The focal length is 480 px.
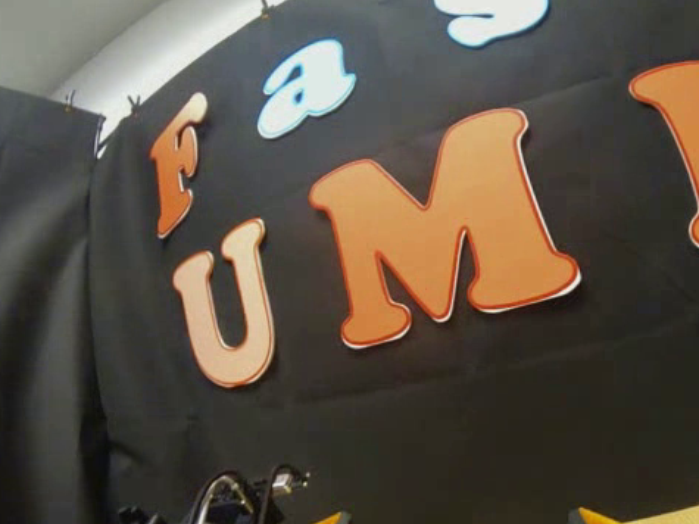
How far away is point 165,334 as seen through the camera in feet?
3.319

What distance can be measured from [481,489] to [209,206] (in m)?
0.797

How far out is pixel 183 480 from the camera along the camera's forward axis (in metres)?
0.903

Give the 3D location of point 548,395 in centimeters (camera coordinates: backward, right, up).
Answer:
(-53.0, 24.6, -18.9)

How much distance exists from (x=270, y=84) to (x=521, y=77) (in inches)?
21.68

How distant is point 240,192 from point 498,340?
600 mm

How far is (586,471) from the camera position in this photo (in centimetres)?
48.6

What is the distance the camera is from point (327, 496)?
2.321 feet

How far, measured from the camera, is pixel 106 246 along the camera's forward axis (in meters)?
1.156

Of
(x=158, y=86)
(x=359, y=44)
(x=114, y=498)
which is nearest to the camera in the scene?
(x=359, y=44)

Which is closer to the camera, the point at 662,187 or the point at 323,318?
the point at 662,187

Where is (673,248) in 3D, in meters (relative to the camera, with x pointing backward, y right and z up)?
(-0.459, 0.375, 0.030)

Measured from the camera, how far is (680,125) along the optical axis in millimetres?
469

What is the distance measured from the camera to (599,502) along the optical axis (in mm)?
468

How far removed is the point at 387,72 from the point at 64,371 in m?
1.020

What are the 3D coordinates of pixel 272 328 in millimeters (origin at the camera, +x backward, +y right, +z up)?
(-812, -137, -129)

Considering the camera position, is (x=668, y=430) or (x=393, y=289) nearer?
(x=668, y=430)

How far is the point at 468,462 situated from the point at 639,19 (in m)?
0.791

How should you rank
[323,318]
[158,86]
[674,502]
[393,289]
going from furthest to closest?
[158,86] > [323,318] > [393,289] > [674,502]

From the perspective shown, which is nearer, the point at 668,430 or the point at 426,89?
the point at 668,430

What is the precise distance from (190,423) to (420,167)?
29.63 inches

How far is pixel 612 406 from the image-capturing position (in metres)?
0.480

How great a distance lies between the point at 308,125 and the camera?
84.1 cm
